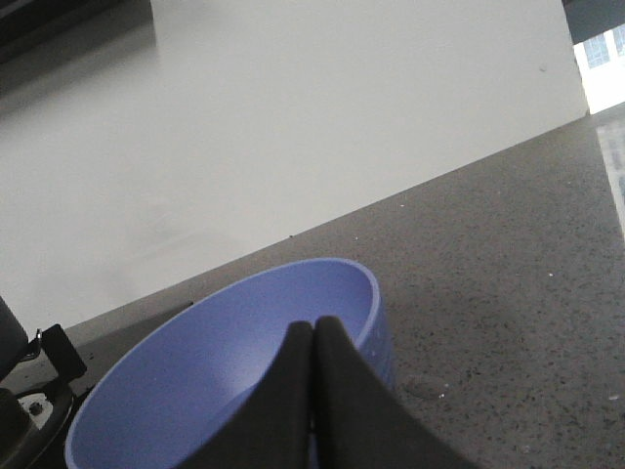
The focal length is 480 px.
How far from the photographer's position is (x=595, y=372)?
214 mm

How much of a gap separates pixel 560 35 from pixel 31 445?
2.048 feet

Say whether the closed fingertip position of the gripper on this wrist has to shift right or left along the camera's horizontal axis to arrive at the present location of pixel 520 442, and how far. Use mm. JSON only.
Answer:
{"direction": "right", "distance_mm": 83}

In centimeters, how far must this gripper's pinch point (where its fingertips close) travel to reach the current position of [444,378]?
15.5

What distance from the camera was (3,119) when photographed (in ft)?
1.858

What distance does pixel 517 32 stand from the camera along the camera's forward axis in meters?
0.530

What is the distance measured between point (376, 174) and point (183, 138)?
0.774 ft

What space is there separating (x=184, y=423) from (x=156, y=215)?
0.378 m

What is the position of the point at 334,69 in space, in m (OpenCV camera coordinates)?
(0.021, -0.177, 0.548)

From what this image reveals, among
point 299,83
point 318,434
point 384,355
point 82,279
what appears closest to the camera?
point 318,434

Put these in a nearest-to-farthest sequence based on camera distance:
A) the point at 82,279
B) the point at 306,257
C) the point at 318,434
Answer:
the point at 318,434
the point at 306,257
the point at 82,279

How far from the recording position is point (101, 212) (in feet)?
1.959

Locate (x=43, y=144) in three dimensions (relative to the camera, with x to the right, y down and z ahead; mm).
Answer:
(-324, -95, 574)

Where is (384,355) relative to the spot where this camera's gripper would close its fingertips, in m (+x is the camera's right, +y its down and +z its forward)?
(0.027, 0.022, 0.080)

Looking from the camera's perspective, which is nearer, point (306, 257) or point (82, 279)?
point (306, 257)

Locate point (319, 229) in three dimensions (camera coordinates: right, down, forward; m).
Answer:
(0.004, 0.006, 0.567)

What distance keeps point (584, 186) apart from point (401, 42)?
0.258 metres

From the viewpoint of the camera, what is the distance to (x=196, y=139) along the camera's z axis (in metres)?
0.571

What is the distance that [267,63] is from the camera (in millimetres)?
546

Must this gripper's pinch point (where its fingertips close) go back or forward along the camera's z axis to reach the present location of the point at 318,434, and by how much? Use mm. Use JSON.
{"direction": "back", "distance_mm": 29}

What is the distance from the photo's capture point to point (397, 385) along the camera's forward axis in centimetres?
26.0

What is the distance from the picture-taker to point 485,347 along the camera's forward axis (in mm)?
259

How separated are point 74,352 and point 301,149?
12.55 inches

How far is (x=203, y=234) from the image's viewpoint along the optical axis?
0.603m

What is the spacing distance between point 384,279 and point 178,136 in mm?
323

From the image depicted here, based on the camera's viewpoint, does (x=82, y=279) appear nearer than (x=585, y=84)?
No

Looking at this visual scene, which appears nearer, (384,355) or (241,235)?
(384,355)
